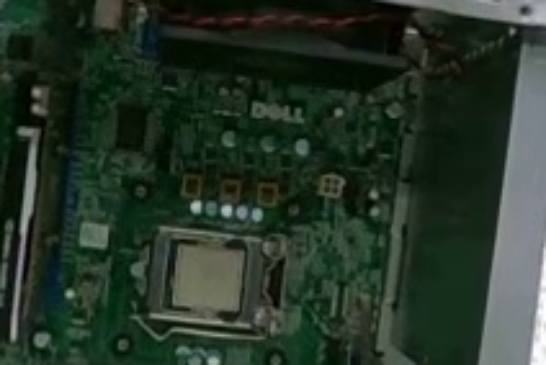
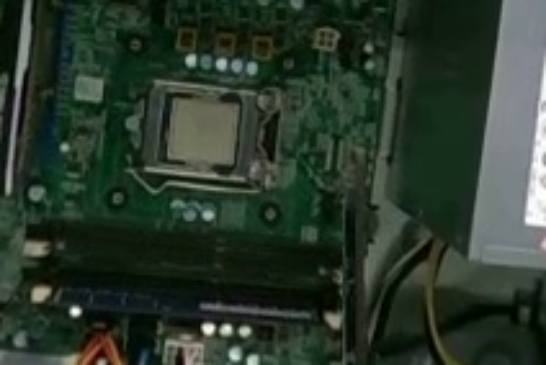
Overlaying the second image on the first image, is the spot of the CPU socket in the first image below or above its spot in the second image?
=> below
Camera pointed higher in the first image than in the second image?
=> yes
